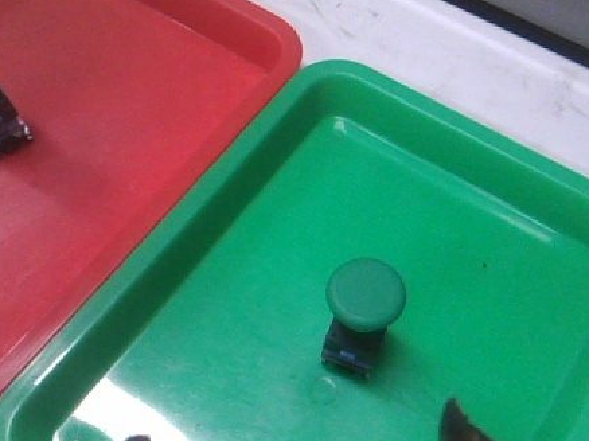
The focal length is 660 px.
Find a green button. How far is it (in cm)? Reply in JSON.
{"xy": [366, 292], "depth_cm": 31.3}
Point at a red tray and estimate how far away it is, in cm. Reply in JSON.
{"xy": [133, 85], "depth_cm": 45.9}
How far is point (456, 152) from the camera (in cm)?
42.0
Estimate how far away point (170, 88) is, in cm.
45.8
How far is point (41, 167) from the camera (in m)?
0.429
